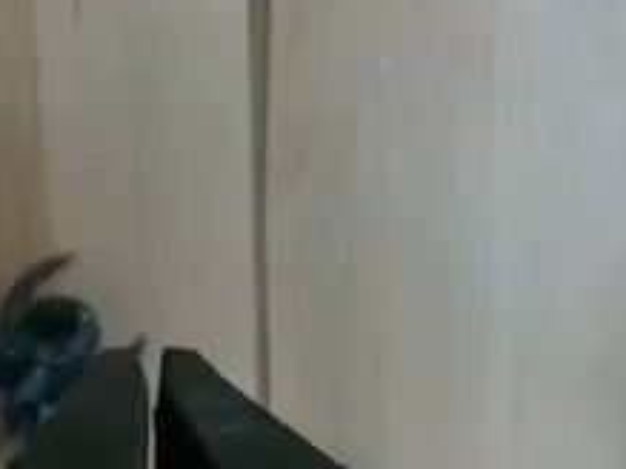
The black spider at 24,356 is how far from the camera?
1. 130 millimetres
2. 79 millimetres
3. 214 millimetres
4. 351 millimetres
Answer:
1
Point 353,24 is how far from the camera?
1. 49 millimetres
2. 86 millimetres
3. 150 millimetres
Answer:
3
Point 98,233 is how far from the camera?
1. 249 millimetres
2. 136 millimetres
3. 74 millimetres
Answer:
2
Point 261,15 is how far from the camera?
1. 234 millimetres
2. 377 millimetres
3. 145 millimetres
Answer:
3
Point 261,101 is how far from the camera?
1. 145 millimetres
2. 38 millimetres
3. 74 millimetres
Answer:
1
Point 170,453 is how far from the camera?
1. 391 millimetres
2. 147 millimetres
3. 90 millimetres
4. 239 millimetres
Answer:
3
